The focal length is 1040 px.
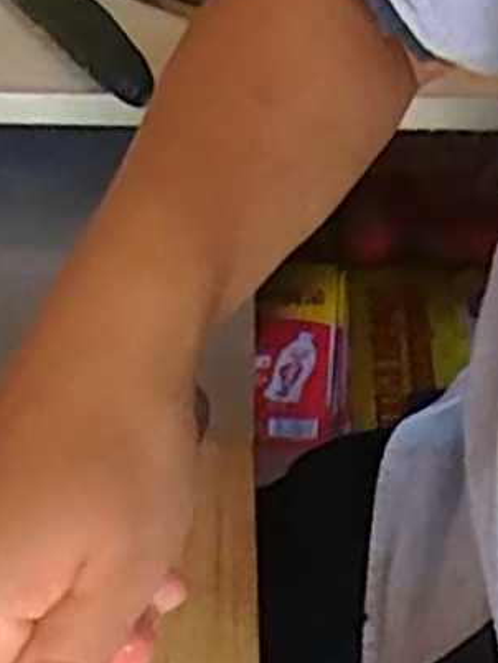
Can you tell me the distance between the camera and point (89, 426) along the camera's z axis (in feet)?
0.814

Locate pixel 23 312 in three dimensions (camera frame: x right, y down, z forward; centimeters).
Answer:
(-11.2, -1.0, 51.4)

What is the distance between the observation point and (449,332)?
3.177 feet

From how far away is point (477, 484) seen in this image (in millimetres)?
352

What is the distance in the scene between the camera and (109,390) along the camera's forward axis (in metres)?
0.253

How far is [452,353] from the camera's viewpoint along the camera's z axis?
96.2cm

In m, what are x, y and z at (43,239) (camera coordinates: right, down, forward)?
(-0.109, -0.049, 0.549)

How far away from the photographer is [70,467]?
244mm

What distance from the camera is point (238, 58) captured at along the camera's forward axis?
337 millimetres

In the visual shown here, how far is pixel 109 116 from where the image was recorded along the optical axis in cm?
54.2

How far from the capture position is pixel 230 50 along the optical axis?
1.118 feet
